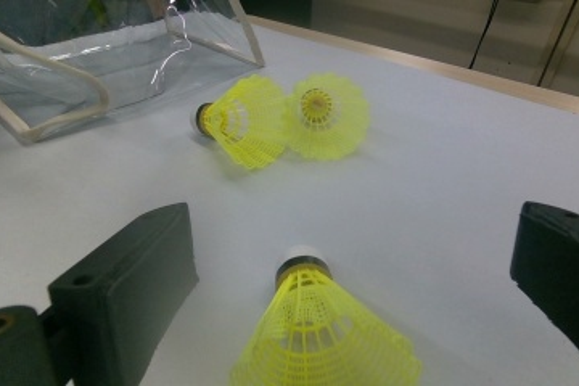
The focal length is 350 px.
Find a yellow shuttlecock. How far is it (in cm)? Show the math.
Location: (327, 106)
Edge pixels: (321, 75), (332, 158)
Size in the image = √((332 - 321)² + (158 - 75)²) = 84 px
Real size ≈ 6.0 cm
Distance from the camera = focal length × real size / size in the image = 350 × 6.0 / 84 = 25.0 cm
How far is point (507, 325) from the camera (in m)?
0.17
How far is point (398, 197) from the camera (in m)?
0.23
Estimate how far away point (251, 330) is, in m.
0.16
